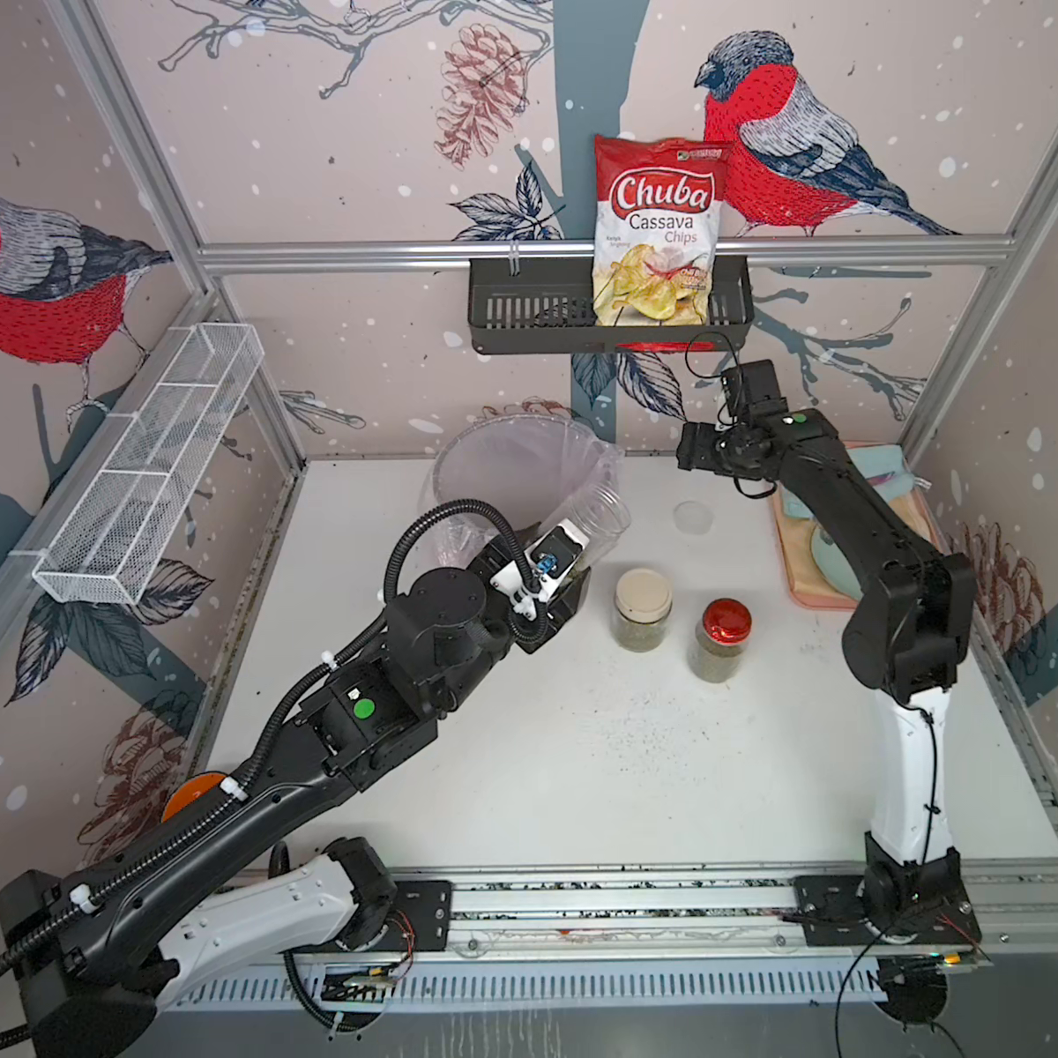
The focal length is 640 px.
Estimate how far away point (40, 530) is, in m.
0.662
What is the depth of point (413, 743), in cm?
49.3
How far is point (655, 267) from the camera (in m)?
0.895
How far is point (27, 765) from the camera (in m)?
0.669
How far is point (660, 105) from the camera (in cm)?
85.2
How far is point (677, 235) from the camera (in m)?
0.874
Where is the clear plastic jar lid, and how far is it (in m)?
(691, 517), 1.154 m
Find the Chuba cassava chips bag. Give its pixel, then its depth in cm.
(658, 199), 85.8 cm
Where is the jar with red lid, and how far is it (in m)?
(720, 639), 0.849 m
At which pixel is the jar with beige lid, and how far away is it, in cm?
(643, 599), 90.1 cm
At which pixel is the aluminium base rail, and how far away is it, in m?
(496, 909), 0.763 m
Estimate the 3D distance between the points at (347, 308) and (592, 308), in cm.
41.5
